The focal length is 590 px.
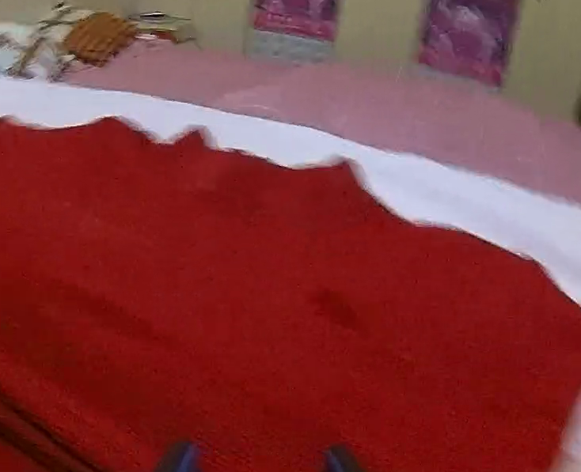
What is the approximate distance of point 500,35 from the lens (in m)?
2.27

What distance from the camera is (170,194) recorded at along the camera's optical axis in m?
0.30

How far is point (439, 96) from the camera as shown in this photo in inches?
65.48

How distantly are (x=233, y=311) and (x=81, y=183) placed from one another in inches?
5.68

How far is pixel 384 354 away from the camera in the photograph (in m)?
0.18

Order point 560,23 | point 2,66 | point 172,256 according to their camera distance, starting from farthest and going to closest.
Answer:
point 560,23, point 2,66, point 172,256

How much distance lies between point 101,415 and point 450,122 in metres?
1.38

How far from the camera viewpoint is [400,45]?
241.7 centimetres

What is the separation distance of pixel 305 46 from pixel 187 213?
2401 millimetres

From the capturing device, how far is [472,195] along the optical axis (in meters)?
0.37

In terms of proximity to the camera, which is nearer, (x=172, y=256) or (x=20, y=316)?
(x=20, y=316)

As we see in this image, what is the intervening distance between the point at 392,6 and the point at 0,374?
2.47 meters

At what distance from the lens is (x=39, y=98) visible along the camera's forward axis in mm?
460

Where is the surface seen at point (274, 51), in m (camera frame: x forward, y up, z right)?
(2.584, 0.841, -0.069)

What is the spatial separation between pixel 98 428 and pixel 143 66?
1.82 m

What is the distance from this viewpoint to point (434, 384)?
16.8cm

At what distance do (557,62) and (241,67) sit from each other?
1344 mm

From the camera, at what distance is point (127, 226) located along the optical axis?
270 mm

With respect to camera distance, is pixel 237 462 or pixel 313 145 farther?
pixel 313 145

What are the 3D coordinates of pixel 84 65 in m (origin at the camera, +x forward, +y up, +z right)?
(1.769, 0.569, -0.653)

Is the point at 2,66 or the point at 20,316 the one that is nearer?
the point at 20,316

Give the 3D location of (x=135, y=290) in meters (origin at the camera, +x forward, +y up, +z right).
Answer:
(0.222, -0.020, -0.060)

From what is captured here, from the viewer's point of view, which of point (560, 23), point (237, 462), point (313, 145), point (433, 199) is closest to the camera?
point (237, 462)
